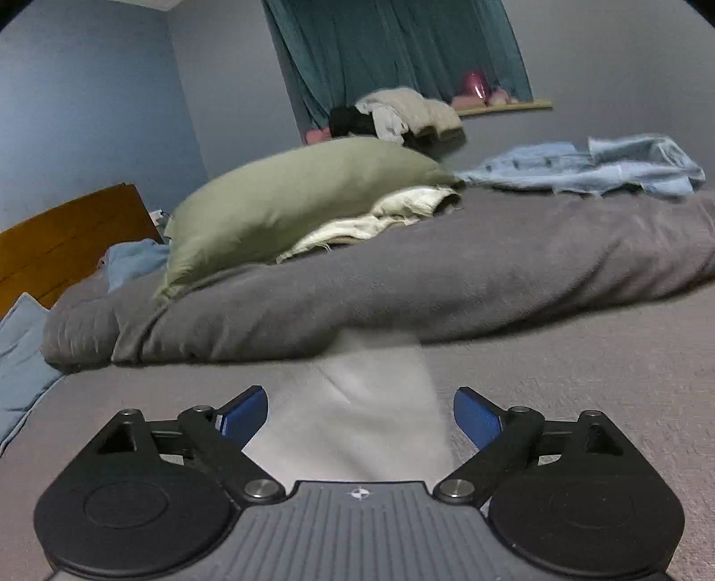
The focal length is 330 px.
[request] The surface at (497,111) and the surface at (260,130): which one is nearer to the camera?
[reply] The surface at (497,111).
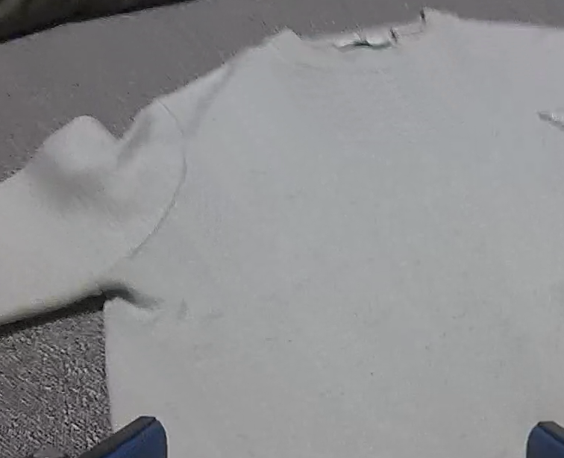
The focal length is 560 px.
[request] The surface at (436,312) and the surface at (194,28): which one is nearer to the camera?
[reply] The surface at (436,312).
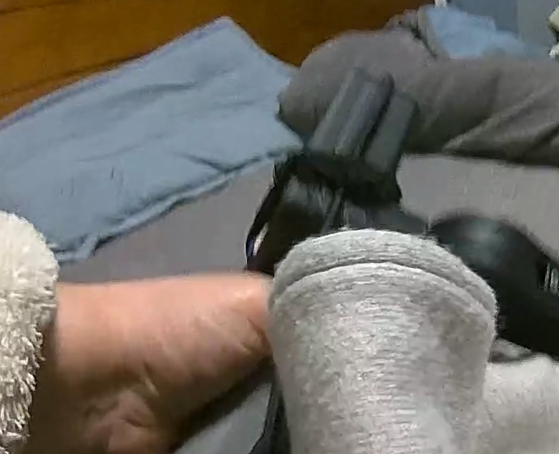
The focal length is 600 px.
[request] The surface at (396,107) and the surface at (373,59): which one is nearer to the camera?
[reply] The surface at (396,107).
